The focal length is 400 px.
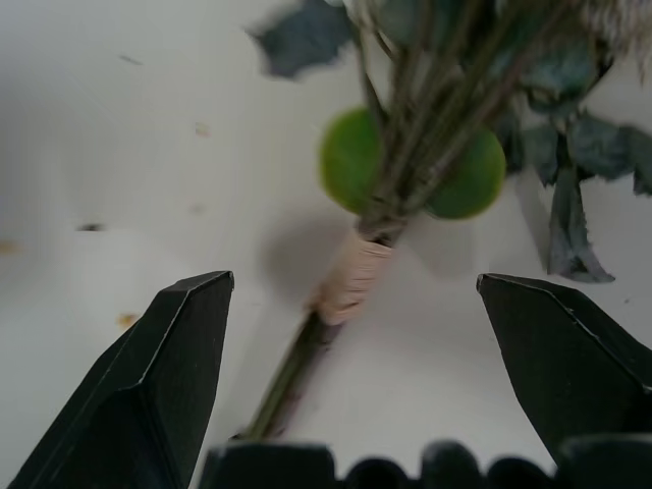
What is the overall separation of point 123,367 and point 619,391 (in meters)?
0.076

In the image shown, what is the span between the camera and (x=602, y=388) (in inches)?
2.52

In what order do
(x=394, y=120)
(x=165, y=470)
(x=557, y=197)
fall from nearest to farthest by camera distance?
(x=165, y=470), (x=394, y=120), (x=557, y=197)

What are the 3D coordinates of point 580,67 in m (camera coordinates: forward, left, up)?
(0.094, -0.061, 0.042)

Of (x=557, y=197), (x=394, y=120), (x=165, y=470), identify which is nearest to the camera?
(x=165, y=470)

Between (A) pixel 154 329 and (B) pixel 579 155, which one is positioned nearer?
(A) pixel 154 329

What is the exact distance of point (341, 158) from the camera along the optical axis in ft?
0.296

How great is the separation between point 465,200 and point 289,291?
55mm

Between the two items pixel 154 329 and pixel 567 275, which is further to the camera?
pixel 567 275

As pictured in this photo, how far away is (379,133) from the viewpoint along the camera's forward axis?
0.087 metres

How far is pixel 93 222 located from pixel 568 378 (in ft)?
0.404

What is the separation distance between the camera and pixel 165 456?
0.062 meters

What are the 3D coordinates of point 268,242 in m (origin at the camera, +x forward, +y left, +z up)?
(0.115, 0.015, 0.000)

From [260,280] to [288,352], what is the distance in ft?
0.076

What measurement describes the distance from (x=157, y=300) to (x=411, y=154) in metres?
0.059

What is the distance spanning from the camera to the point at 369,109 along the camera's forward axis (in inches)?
3.56

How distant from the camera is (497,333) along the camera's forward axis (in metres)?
0.096

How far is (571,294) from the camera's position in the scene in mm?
77

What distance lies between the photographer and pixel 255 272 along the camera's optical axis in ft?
0.385

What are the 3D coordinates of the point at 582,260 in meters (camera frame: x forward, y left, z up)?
(0.114, -0.075, -0.005)

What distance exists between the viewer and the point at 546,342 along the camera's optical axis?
0.077 metres

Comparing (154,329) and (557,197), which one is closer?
(154,329)
